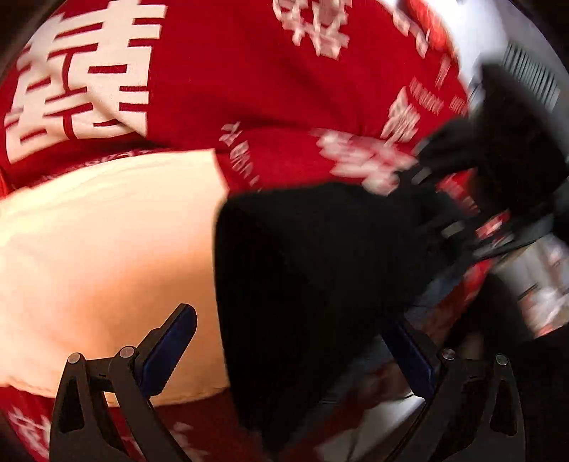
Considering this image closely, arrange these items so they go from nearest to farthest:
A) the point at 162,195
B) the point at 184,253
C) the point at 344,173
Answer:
the point at 184,253, the point at 162,195, the point at 344,173

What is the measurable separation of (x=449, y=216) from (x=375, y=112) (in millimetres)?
569

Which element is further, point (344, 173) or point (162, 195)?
point (344, 173)

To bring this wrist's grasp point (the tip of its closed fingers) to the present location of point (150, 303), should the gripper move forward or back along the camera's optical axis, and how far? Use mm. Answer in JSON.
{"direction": "forward", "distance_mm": 29}

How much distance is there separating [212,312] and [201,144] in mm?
345

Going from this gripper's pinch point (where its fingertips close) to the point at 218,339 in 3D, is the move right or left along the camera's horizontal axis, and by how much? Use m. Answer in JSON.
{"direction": "left", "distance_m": 0.055}

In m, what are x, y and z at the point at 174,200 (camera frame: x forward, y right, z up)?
(0.246, -0.140, 0.052)

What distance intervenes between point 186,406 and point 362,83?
0.708m

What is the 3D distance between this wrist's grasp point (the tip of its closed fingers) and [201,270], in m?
0.106

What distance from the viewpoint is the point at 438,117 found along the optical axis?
720 millimetres

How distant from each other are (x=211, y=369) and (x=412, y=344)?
14.3 cm

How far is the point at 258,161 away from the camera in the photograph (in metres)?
0.392

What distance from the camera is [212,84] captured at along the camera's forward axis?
1.027ft

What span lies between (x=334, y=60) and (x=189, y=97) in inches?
13.95

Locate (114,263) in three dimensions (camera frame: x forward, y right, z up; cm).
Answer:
(16.6, -16.8, -2.0)

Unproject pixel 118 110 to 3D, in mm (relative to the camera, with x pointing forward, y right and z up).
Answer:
(236, -281, 222)

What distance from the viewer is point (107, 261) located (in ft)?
0.536

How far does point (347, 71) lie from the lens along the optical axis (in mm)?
417

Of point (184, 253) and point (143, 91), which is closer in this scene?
point (184, 253)

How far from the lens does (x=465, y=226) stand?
0.113 m

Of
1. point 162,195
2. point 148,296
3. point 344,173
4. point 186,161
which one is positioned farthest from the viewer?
point 344,173

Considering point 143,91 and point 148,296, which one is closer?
point 148,296

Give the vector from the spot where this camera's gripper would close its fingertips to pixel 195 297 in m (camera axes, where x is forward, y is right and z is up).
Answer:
(0.048, -0.080, -0.014)

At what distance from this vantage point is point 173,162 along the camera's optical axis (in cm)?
29.5

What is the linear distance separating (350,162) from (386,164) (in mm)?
132

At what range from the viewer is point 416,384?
0.061 meters

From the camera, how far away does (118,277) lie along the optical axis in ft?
0.525
